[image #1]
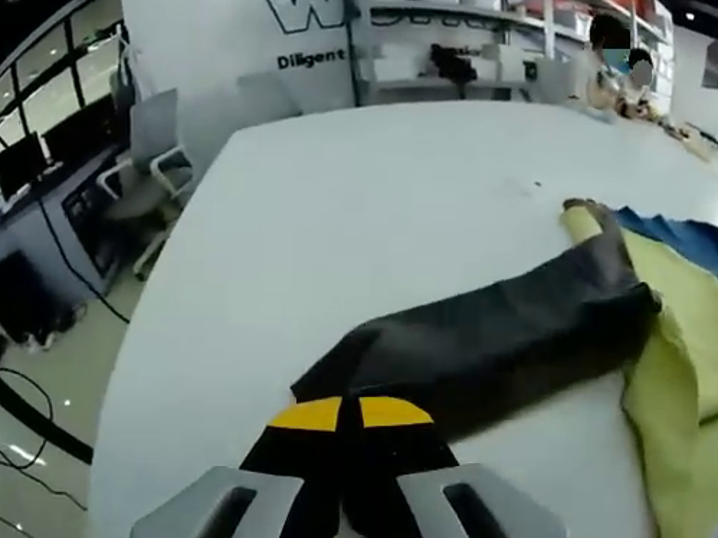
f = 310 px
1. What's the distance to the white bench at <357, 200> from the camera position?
0.345 meters
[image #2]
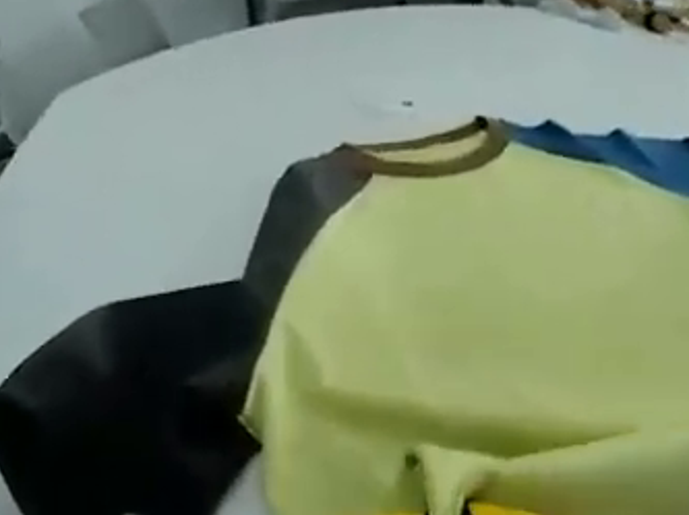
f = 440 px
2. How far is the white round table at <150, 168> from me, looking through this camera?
0.360 meters
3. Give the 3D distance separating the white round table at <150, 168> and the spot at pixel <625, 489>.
0.398 meters
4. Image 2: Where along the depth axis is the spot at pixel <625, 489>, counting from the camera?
0.103 meters
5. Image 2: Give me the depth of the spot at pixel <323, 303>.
0.205 meters
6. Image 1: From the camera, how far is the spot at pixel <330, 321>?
0.213 meters
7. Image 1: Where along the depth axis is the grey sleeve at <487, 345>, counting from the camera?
0.156 meters
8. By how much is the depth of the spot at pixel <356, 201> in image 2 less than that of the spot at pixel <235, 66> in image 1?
1.506 meters
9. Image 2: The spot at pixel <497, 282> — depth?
0.212 meters
